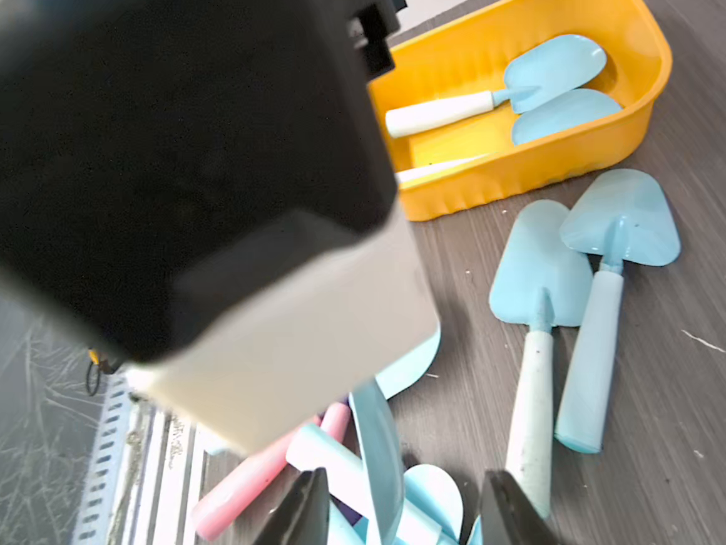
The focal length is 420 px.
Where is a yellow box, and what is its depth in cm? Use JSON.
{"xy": [456, 60], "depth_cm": 39.8}
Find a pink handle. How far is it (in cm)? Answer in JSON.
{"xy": [256, 472], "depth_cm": 29.6}
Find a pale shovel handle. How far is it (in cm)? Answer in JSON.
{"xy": [431, 114], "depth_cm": 39.4}
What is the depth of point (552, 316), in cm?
28.7
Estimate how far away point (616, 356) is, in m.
0.27
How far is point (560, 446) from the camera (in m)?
0.26
